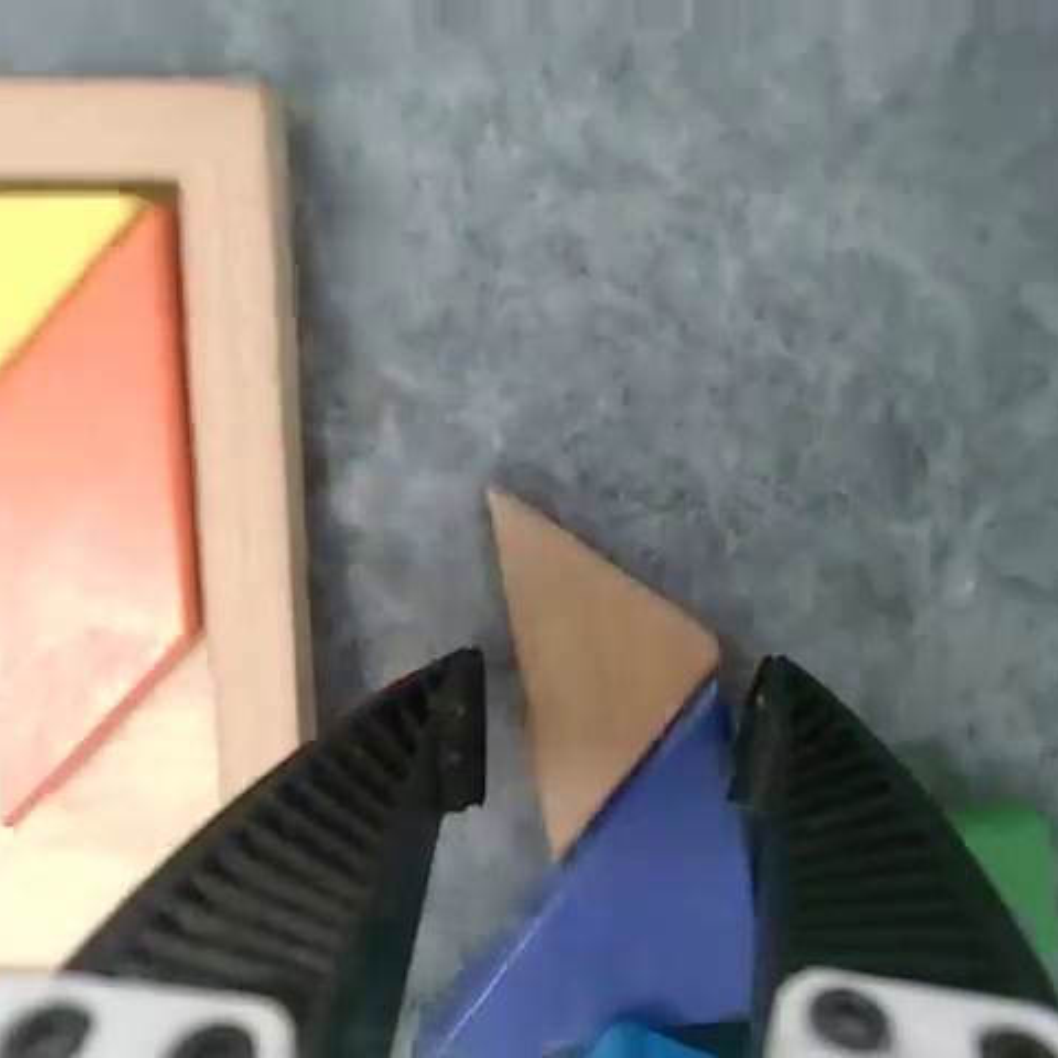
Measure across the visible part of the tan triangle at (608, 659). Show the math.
Physical size ~ 2.3 cm
Opposite edges: (523, 674), (717, 642)
Size in pixels = sqrt((717 - 523)**2 + (674 - 642)**2) = 197 px
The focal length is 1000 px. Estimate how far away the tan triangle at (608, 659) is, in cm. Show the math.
Distance = focal length * physical size / size in pixels = 1000 * 2.3 / 197 = 11.7 cm
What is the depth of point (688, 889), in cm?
12.2
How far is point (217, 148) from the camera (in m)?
0.102
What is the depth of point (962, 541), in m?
0.120
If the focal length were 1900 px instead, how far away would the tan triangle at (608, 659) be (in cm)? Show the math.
Distance = focal length * physical size / size in pixels = 1900 * 2.3 / 197 = 22.2 cm
